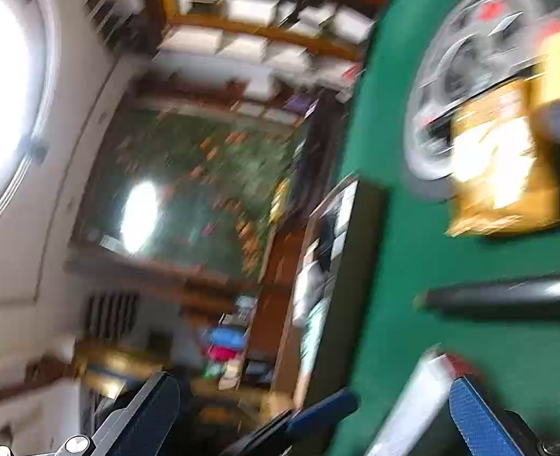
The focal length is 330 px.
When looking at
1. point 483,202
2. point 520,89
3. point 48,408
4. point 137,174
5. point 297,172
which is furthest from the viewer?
point 137,174

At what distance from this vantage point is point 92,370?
2.702 meters

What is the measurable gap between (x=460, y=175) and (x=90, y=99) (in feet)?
11.819

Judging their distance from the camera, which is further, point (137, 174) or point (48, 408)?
point (137, 174)

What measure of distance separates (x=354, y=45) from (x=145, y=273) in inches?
119.12

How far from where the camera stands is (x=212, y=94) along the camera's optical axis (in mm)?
3511

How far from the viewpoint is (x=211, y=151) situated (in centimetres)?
340.7

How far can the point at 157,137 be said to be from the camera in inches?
132.41

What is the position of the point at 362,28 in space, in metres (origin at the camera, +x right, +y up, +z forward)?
(0.643, 1.759, 2.413)

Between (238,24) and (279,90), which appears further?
(279,90)

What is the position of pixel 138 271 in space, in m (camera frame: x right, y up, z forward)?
(-1.494, -0.405, 3.218)

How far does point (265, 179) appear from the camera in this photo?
3.422m

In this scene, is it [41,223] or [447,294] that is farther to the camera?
[41,223]

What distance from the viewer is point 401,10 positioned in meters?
0.407

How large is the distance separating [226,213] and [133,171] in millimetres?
1147

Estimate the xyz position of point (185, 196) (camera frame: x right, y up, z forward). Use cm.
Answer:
(-97.3, 34.6, 330.4)

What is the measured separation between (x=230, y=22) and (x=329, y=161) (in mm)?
1885

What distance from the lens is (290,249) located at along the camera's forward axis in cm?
314.2

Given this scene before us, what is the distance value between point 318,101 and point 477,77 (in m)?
1.888

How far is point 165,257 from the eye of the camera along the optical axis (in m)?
3.189

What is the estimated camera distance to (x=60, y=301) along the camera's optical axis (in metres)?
2.851

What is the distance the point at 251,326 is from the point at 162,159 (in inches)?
77.92

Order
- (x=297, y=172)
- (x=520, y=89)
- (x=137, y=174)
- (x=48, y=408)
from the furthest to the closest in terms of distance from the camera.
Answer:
(x=137, y=174)
(x=48, y=408)
(x=297, y=172)
(x=520, y=89)
